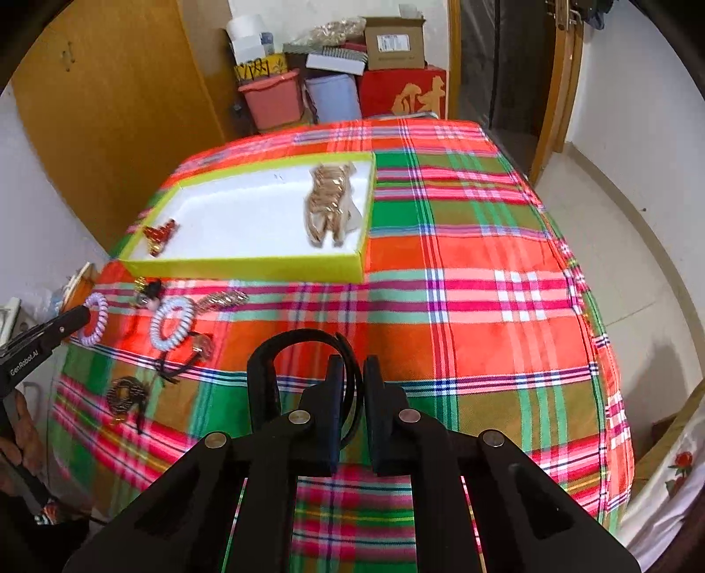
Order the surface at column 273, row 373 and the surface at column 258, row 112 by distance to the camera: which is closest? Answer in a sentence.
Measured from the camera, the closer of the surface at column 273, row 373 and the surface at column 258, row 112 is the surface at column 273, row 373.
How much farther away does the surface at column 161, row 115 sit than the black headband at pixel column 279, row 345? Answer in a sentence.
The difference in camera distance, the surface at column 161, row 115 minus the black headband at pixel column 279, row 345, is 390 millimeters.
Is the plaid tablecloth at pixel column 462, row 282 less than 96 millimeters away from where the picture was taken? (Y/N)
N
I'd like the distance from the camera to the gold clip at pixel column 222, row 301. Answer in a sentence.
Seen from the camera, the gold clip at pixel column 222, row 301 lies at a depth of 212 millimeters.
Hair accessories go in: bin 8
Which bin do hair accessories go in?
Bin 8.
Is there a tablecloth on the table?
Yes, there is.
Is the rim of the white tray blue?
No, it's yellow-green.
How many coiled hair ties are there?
Two.
